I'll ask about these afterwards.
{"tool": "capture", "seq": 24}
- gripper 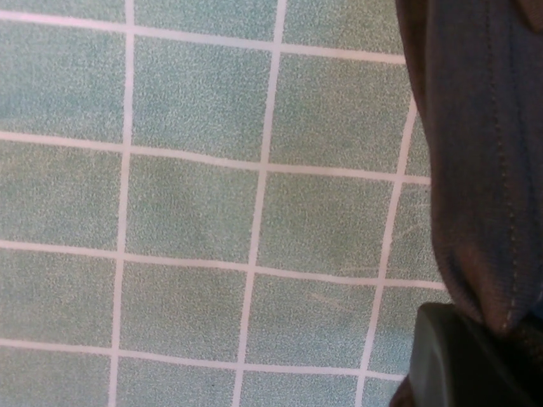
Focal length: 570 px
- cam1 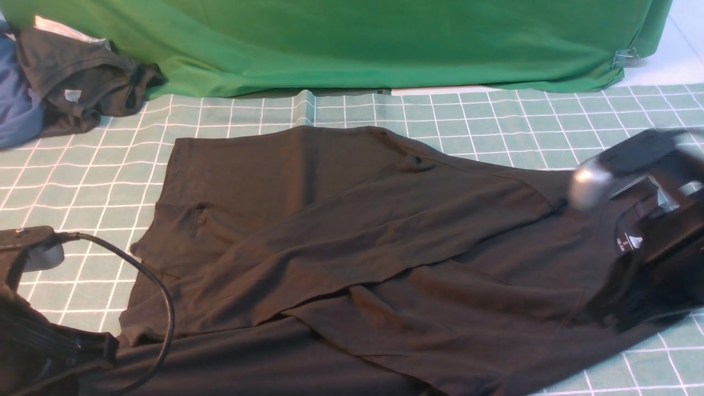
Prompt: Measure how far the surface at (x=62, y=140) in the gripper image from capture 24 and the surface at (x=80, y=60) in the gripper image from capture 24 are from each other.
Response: 2.8 centimetres

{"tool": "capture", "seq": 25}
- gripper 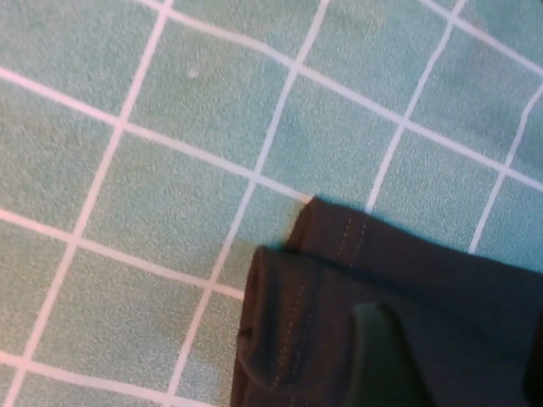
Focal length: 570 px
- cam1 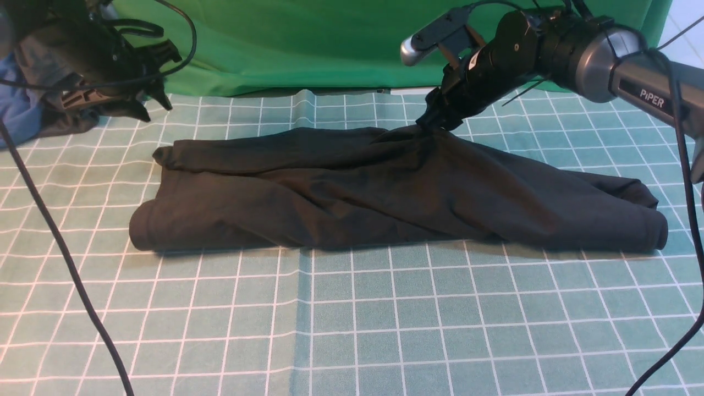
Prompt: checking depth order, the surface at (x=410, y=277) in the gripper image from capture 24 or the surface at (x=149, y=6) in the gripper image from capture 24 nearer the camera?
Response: the surface at (x=149, y=6) in the gripper image from capture 24

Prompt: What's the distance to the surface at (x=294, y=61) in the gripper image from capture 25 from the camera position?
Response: 18.9 centimetres

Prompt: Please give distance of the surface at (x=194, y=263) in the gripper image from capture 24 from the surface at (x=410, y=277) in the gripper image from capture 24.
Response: 8.0 centimetres

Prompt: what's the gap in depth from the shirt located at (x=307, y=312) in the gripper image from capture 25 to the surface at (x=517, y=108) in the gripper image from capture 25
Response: 3.1 centimetres

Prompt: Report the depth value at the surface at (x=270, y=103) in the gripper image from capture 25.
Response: 18.7 centimetres

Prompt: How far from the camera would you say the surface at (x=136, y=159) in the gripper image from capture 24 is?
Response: 19.7 centimetres

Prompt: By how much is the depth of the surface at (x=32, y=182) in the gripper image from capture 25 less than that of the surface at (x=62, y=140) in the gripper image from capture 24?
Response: 2.8 centimetres

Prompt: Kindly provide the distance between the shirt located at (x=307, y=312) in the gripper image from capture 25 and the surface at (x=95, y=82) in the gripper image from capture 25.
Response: 9.8 centimetres

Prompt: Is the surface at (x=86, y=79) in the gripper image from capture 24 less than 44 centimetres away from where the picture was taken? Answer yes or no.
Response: yes

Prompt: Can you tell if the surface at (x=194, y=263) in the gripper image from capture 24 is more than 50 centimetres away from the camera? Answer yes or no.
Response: no

